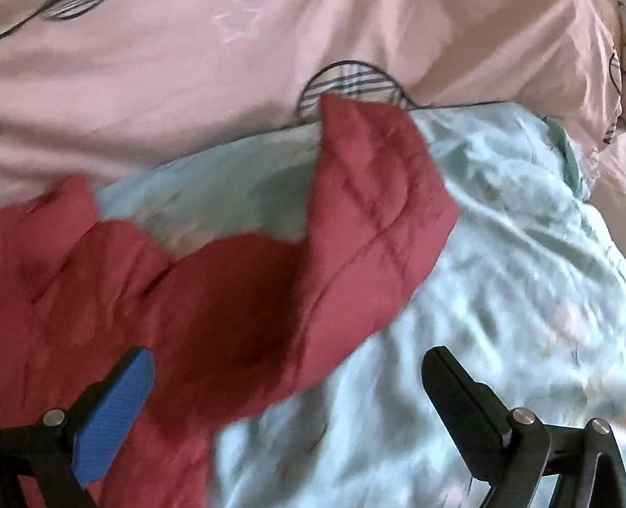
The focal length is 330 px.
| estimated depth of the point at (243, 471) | 19.7 cm. |
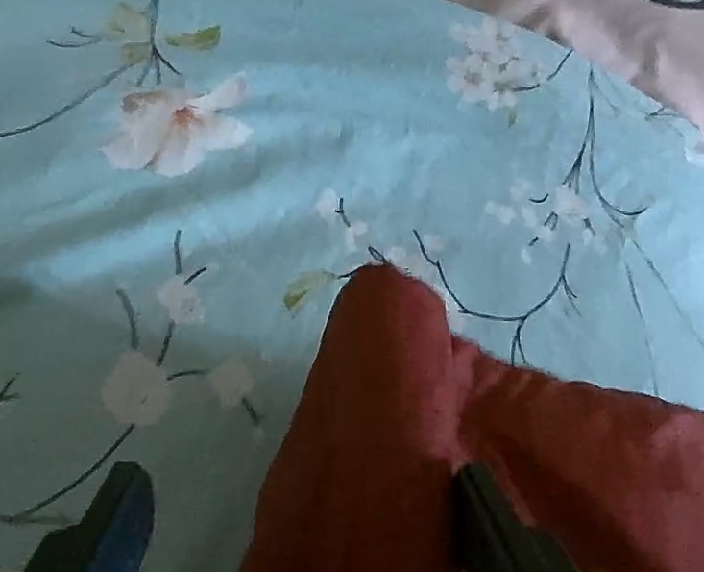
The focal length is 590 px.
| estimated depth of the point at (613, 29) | 34.4 cm. |
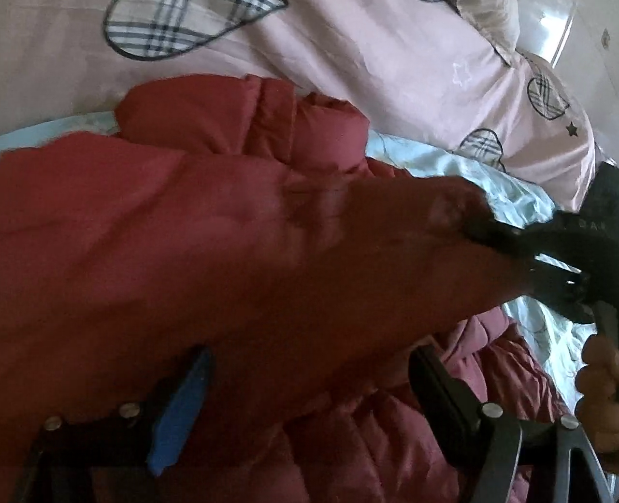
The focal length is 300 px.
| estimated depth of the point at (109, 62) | 21.5 cm. |
